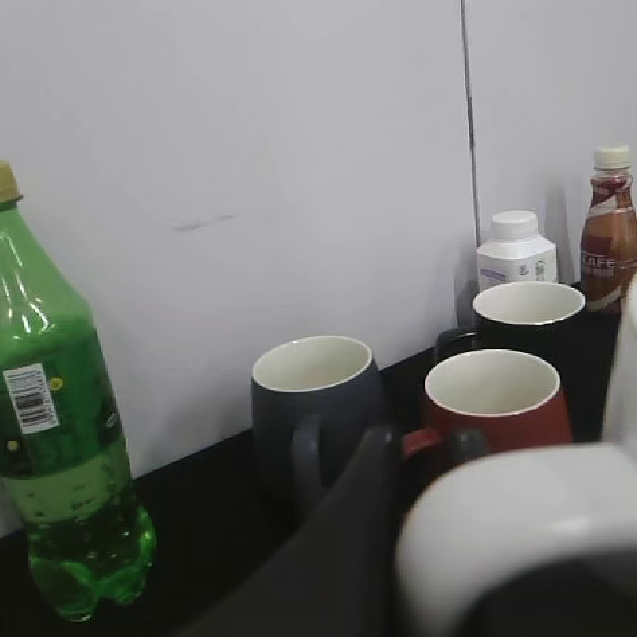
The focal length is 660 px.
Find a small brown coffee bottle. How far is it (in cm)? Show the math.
Position in the image: (612, 242)
Edge pixels: (611, 147), (611, 312)
Apparent size = 312 - 147 = 165 px
Real size: about 15.7 cm
Distance from the camera = focal length * real size / apparent size = 660 * 15.7 / 165 = 62.8 cm
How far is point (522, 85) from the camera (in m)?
0.64
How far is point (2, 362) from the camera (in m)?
0.30
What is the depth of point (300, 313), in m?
0.53
